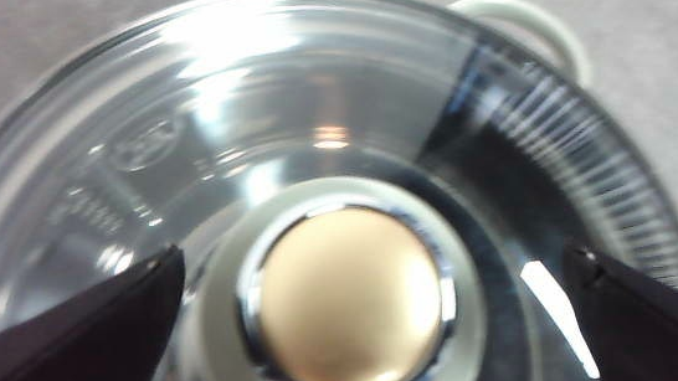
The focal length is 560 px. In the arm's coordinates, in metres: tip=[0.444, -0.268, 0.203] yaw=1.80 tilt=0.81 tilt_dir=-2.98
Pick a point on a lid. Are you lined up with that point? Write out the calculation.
Lid: pixel (340, 135)
Spot straight below the gripper: (373, 261)
Gap right in the image: about -0.008 m
Gap up in the image: about 0.084 m
Image right, in the arm's axes = (cos(yaw), sin(yaw)) = (cos(1.80), sin(1.80)) = (-0.227, 0.974)
Image up, in the arm's axes = (-sin(yaw), cos(yaw)) = (-0.974, -0.227)
Move = gap right * image right + gap up * image up = -0.008 * (-0.227, 0.974) + 0.084 * (-0.974, -0.227) = (-0.080, -0.027) m
Goal = tip + move = (0.444, -0.268) + (-0.080, -0.027) = (0.364, -0.295) m
Length of the move = sqrt((-0.080)^2 + (-0.027)^2) = 0.084 m
Lined up (within 0.02 m)? 0.084 >= 0.02, so no
